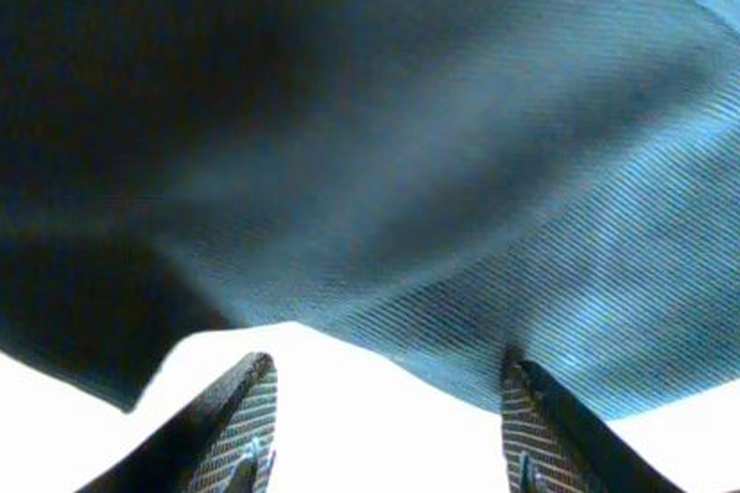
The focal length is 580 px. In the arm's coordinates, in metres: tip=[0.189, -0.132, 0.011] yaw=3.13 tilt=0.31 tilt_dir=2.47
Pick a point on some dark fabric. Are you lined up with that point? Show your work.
Dark fabric: pixel (242, 90)
Spot straight below the gripper: (367, 305)
Offset right in the picture ~ -0.016 m
Offset up in the picture ~ 0.045 m
Picture right, in the arm's axes = (cos(yaw), sin(yaw)) = (cos(3.13), sin(3.13)) = (-1.000, 0.012)
Picture up, in the arm's axes = (-sin(yaw), cos(yaw)) = (-0.012, -1.000)
Move = offset right * picture right + offset up * picture up = -0.016 * (-1.000, 0.012) + 0.045 * (-0.012, -1.000) = (0.015, -0.045) m
New position = tip + move = (0.189, -0.132) + (0.015, -0.045) = (0.204, -0.177) m
Length of the move = sqrt(0.015**2 + (-0.045)**2) = 0.047 m
Lined up (within 0.02 m)? 0.047 >= 0.02, so no
